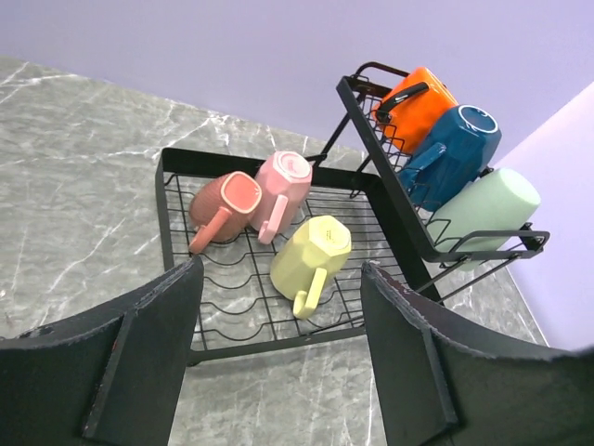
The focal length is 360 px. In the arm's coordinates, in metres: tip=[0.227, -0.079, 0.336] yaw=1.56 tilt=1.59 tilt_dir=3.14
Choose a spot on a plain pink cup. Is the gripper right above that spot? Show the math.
Plain pink cup: at (283, 177)
Where the gripper would land: (153, 424)
Offset right in the picture ≈ 0.074 m
Offset up in the picture ≈ 0.280 m
Picture right, in the arm's axes = (cos(yaw), sin(yaw)) = (cos(1.56), sin(1.56)) = (0.011, 1.000)
Picture up, in the arm's axes = (-sin(yaw), cos(yaw)) = (-1.000, 0.011)
Move = offset right * picture right + offset up * picture up = 0.074 * (0.011, 1.000) + 0.280 * (-1.000, 0.011) = (-0.279, 0.077) m
New position = tip + move = (0.227, -0.079) + (-0.279, 0.077) = (-0.052, -0.002) m
Distance to move = sqrt((-0.279)^2 + 0.077^2) = 0.289 m
Lined up (within 0.02 m)? 0.289 >= 0.02, so no
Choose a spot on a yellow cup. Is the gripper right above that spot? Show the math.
Yellow cup: at (306, 265)
Where the gripper would land: (153, 424)
Offset right in the picture ≈ 0.122 m
Offset up in the picture ≈ 0.171 m
Picture right, in the arm's axes = (cos(yaw), sin(yaw)) = (cos(1.56), sin(1.56)) = (0.011, 1.000)
Picture up, in the arm's axes = (-sin(yaw), cos(yaw)) = (-1.000, 0.011)
Move = offset right * picture right + offset up * picture up = 0.122 * (0.011, 1.000) + 0.171 * (-1.000, 0.011) = (-0.170, 0.124) m
New position = tip + move = (0.227, -0.079) + (-0.170, 0.124) = (0.057, 0.045) m
Distance to move = sqrt((-0.170)^2 + 0.124^2) = 0.210 m
Lined up (within 0.02 m)? 0.210 >= 0.02, so no
